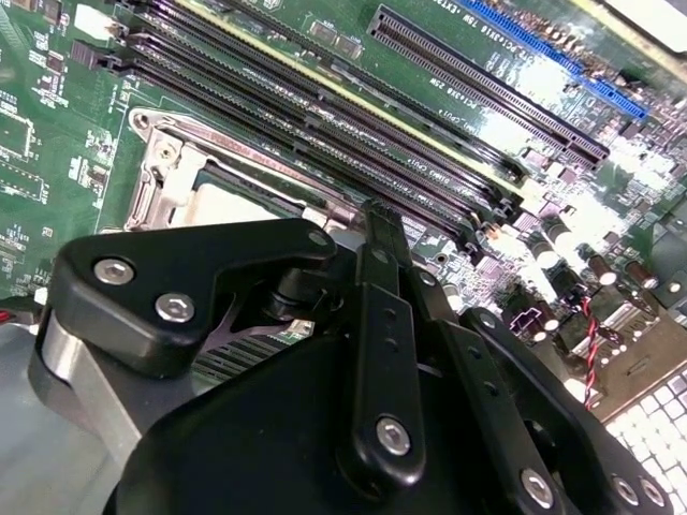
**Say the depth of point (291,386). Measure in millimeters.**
73mm, roughly.

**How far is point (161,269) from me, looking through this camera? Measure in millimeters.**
Point (161,269) sits about 79mm away.

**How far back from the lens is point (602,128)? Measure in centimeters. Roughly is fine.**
Its depth is about 15cm.

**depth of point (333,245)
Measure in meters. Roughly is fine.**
0.11m.

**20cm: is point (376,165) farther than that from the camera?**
No

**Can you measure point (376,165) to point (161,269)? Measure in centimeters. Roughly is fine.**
It's about 10cm.

